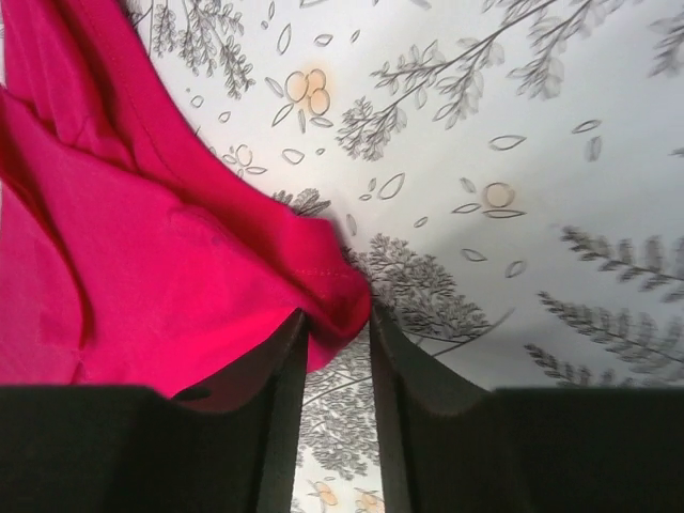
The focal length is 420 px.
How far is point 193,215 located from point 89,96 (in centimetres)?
6.9

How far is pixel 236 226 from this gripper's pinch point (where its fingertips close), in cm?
5.5

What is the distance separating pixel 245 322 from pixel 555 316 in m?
0.12

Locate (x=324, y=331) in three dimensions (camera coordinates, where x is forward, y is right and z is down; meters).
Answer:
(0.149, -0.006, 0.025)

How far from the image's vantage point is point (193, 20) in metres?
0.15

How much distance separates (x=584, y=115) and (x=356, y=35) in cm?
6.4

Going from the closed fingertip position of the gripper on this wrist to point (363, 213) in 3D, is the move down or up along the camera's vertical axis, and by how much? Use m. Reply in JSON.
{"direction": "up", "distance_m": 0.035}

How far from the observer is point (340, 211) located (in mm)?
144

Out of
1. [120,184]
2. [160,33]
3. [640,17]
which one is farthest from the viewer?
[120,184]

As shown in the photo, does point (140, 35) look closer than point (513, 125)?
No

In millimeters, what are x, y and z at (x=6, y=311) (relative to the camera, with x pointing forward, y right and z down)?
(357, -288, 43)

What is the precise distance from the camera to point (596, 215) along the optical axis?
10.2 centimetres

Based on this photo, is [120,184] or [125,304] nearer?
[120,184]

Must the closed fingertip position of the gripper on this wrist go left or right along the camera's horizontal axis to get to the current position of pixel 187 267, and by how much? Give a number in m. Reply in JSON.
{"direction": "left", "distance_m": 0.069}

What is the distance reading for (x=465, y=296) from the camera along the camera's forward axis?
130 millimetres

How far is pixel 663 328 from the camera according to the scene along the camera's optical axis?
0.10m

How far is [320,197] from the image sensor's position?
146mm

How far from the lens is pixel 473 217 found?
11.9cm

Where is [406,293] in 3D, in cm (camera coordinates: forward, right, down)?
(14.1, 2.2, 1.1)

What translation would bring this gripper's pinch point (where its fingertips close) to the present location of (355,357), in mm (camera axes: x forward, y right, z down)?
(17, 7, 19)

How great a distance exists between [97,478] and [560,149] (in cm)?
10.9

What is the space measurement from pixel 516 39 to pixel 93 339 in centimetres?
29.4

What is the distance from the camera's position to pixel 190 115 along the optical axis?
16.7cm

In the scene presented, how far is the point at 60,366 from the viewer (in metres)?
0.33

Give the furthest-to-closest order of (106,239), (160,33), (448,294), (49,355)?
(49,355) > (106,239) > (160,33) > (448,294)

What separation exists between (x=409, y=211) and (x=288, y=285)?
0.175 feet
